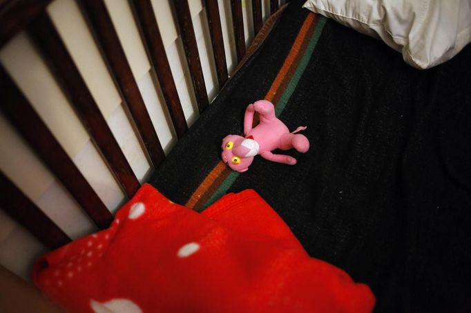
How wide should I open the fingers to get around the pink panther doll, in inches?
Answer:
5.7 inches.
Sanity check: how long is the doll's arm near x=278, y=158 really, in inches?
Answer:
3.5 inches.
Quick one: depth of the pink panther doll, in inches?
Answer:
43.8 inches.
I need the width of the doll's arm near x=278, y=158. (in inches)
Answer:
0.8 inches.
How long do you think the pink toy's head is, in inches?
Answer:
3.7 inches.
